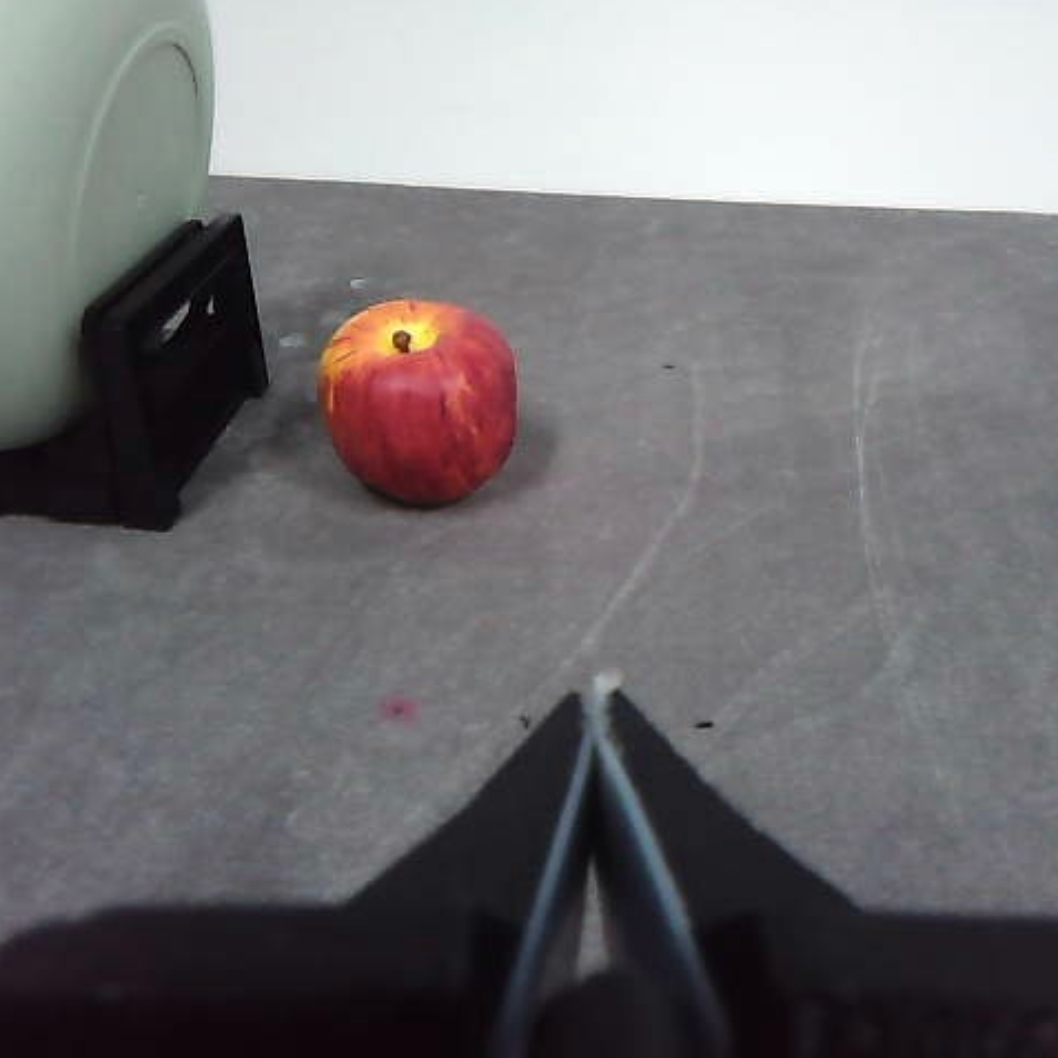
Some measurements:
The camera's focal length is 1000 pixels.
> The cream-white plate located at (60, 131) is where the apple has to end up. Which way does it move, left or right? Return JSON.
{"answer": "left"}
> With fingers that open to 10 cm, is the apple narrow enough for the gripper to close around it? Return JSON.
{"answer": true}
> To get the cream-white plate located at (60, 131) onto the apple, is the required image direction down or up? Return JSON.
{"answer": "down"}
